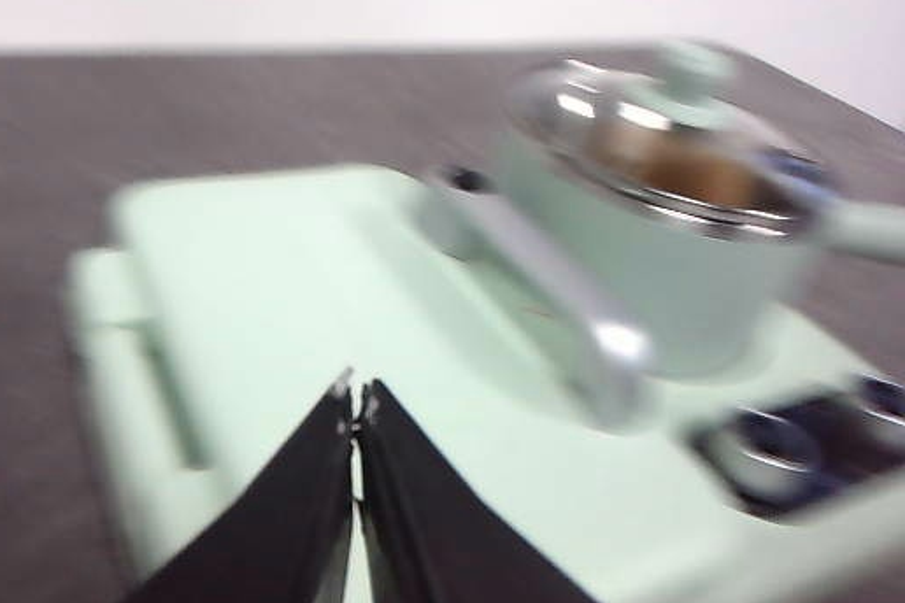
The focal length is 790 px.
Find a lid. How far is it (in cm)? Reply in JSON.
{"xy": [653, 137], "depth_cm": 37.5}
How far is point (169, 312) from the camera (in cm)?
31.0
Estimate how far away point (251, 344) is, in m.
0.299
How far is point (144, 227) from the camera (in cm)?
35.1
